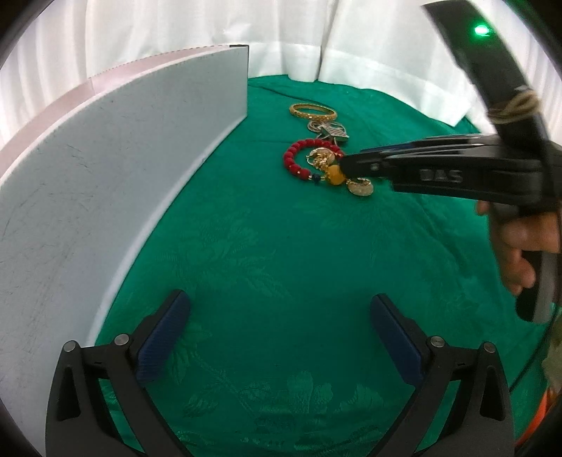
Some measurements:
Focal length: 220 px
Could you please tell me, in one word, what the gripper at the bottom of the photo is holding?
Nothing

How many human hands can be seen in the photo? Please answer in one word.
One

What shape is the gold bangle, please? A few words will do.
Round, like a ring

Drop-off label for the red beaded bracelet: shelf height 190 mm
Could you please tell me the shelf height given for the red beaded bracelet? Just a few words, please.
190 mm

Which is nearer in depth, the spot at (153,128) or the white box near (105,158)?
white box near (105,158)

